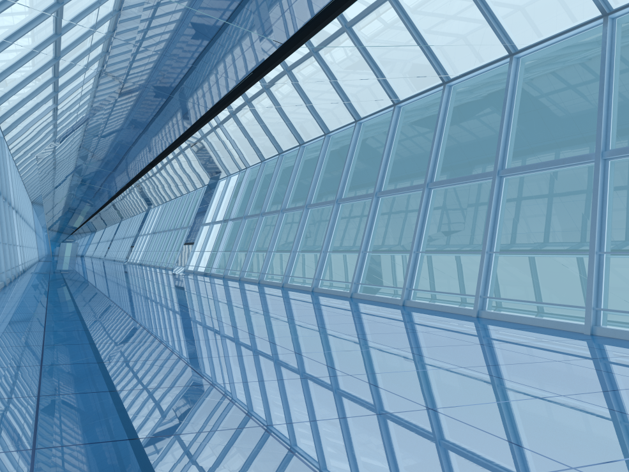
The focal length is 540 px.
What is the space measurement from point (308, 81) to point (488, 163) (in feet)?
138

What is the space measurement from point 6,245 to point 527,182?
44392 mm

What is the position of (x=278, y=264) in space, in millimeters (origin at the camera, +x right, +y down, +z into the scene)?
(-2211, 1587, 35490)

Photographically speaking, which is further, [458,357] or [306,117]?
[306,117]

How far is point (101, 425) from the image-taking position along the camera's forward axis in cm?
299

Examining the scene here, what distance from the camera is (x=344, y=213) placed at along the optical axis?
3810 centimetres

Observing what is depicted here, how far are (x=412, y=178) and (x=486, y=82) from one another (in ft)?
47.4

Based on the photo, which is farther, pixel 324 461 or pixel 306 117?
pixel 306 117

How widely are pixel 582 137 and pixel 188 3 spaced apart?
53756 mm

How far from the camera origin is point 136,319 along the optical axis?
740 centimetres

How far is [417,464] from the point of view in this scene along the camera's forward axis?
2592mm

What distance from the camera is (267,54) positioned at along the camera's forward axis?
7.46 m

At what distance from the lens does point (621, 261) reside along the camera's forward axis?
52195 millimetres

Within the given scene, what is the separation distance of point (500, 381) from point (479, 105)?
48238 mm

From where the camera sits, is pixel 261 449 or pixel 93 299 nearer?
pixel 261 449

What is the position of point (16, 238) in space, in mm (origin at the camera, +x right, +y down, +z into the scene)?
(-10826, 59, 20488)

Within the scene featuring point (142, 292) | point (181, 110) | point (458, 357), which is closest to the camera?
point (458, 357)

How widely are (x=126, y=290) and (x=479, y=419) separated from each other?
10.9m

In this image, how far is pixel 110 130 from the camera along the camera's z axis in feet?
46.8

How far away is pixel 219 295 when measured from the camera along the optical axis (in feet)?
39.8

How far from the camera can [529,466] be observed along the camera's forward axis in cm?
261

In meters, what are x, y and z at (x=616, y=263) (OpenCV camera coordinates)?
(27.26, 2.22, 52.06)

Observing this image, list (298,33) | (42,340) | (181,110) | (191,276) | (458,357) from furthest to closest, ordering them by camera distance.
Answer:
(191,276)
(181,110)
(298,33)
(42,340)
(458,357)
